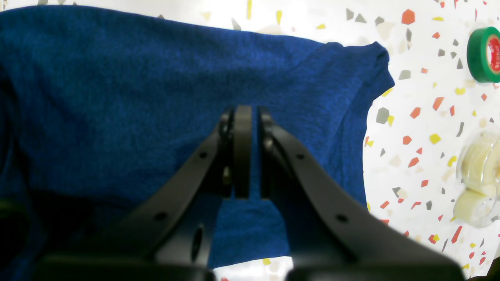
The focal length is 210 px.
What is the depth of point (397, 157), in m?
0.198
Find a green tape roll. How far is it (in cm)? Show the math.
Location: (483, 46)
Endpoints: (483, 28), (483, 82)
Size in the image = 82 − 28 = 54 px
True size ≈ 4.8 cm
Distance = focal length × true size / size in the image = 210 × 4.8 / 54 = 18.7 cm
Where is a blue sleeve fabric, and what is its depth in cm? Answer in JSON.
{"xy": [122, 81], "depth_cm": 14.1}
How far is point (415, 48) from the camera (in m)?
0.182
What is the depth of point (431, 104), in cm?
19.5
